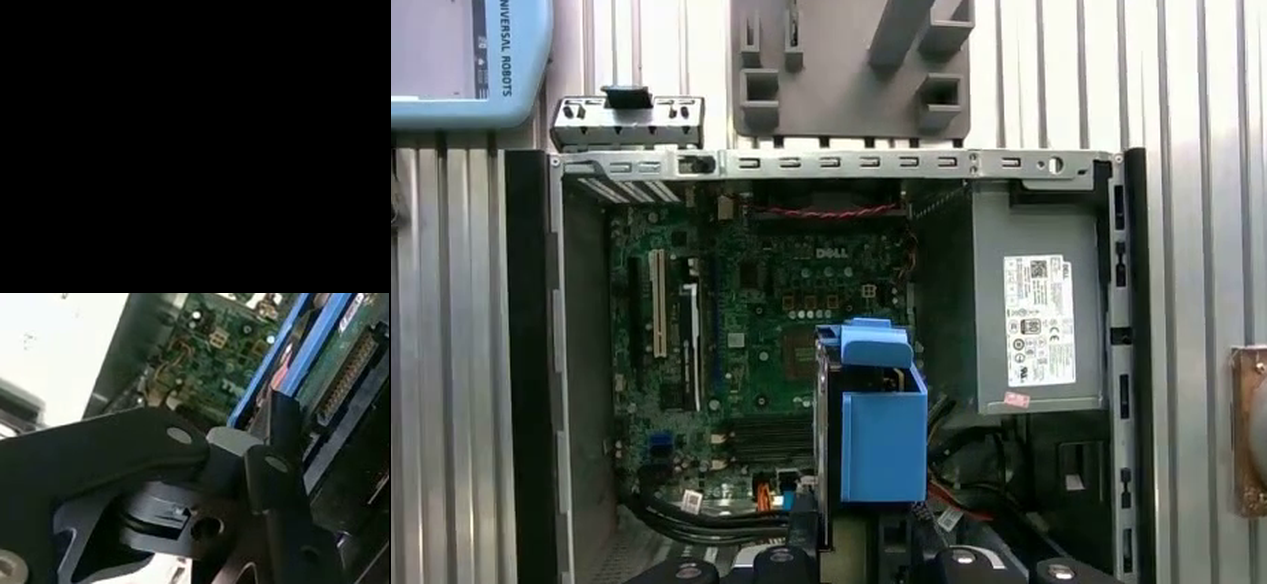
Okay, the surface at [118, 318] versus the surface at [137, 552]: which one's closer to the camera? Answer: the surface at [137, 552]
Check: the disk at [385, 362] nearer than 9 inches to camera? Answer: yes
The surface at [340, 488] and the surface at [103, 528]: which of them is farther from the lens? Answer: the surface at [340, 488]
